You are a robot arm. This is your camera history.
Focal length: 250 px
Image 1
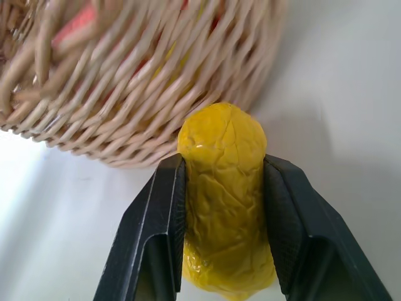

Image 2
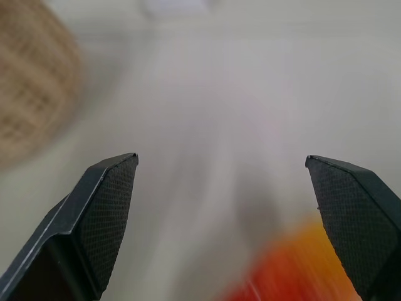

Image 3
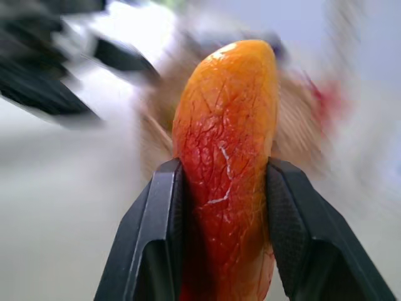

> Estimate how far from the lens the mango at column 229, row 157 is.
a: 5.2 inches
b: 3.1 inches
b
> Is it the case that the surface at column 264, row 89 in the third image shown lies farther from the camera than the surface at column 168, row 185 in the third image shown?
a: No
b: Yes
b
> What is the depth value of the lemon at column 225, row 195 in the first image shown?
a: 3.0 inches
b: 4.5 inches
a
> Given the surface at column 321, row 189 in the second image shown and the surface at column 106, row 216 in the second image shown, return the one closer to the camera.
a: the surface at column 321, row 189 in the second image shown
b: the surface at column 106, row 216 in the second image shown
b
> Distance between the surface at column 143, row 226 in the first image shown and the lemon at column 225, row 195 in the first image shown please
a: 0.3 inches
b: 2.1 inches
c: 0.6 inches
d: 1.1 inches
d
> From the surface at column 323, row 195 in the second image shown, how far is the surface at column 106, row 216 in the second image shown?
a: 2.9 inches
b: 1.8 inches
a
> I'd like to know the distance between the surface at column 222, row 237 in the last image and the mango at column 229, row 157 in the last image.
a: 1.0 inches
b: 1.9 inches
a
